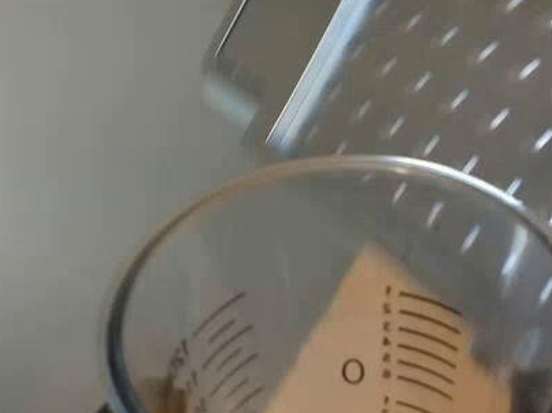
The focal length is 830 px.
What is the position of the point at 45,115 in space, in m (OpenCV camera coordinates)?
(-0.259, -0.102, 0.966)

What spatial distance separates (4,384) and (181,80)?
0.456m

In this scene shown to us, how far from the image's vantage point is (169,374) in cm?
8.2

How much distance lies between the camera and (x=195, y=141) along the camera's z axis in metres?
1.071

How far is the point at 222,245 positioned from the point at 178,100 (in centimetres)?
96.5

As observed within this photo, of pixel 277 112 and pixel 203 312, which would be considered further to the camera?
pixel 277 112

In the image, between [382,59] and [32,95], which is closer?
[382,59]

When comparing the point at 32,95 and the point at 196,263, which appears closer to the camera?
the point at 196,263

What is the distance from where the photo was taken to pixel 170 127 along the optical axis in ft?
3.429

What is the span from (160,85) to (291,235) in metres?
0.946

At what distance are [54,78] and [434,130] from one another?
0.751m

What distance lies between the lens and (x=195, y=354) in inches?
3.29

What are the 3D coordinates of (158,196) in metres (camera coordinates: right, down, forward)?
(-0.151, -0.013, 1.082)

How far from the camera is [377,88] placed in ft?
0.968

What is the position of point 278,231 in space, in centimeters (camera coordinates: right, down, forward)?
(0.0, 0.3, 8.9)

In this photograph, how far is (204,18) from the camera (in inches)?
39.44

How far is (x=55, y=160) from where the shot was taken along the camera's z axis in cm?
99.5

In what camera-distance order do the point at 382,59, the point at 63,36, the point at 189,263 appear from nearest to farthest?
the point at 189,263, the point at 382,59, the point at 63,36

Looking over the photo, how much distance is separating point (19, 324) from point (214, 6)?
46.4 cm

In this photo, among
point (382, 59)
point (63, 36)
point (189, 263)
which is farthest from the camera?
point (63, 36)

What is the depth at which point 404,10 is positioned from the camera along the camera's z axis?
0.296 metres

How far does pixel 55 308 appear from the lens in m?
1.081

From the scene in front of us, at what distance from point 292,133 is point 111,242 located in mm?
796
